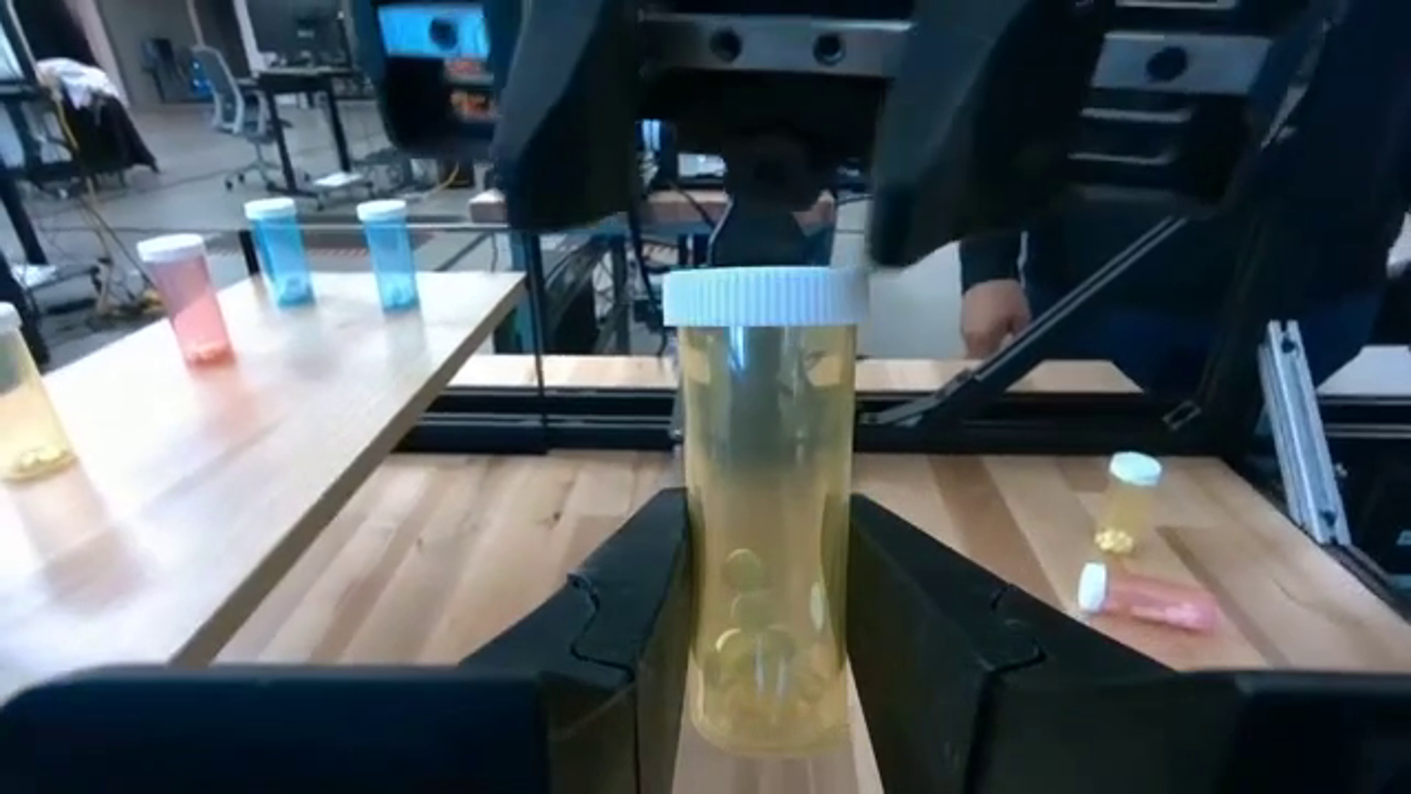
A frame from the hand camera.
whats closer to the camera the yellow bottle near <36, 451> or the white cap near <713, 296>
The white cap
